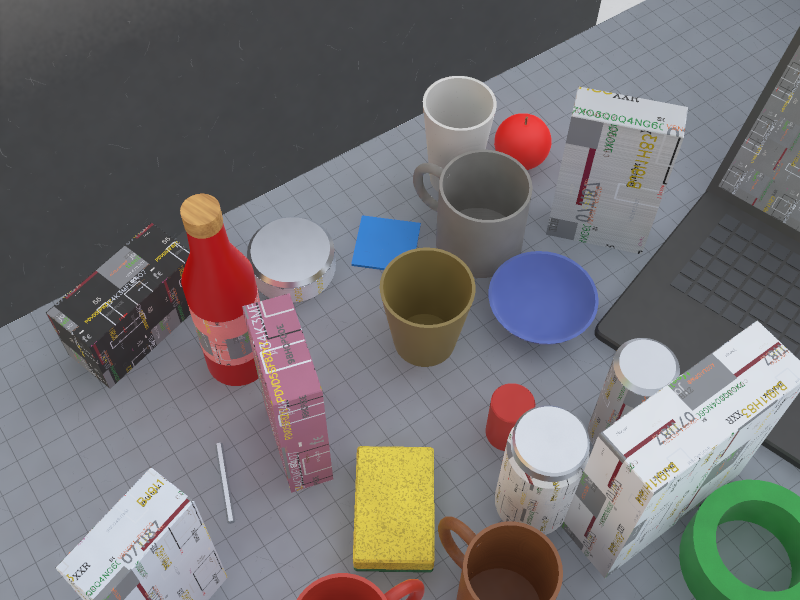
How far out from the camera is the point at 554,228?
1.037 metres

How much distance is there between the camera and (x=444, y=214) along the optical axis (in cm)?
97.0

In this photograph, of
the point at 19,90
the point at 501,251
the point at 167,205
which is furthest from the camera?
the point at 167,205

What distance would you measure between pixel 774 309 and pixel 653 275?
0.118 meters

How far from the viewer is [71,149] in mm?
1196

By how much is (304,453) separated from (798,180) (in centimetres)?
56.0

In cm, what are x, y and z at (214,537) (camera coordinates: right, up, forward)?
(-15.8, -20.3, 87.7)

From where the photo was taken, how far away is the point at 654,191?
37.52 inches

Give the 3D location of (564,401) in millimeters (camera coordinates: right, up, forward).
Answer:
(152, -94, 948)

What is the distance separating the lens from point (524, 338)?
0.950m

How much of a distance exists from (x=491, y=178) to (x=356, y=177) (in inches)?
6.03

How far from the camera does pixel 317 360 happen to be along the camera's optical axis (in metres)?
0.969

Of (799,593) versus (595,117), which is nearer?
(799,593)

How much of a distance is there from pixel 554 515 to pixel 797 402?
0.269m

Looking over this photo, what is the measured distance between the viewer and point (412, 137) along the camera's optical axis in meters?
1.118

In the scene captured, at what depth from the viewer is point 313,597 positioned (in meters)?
0.764

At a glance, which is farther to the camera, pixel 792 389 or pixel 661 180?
pixel 661 180
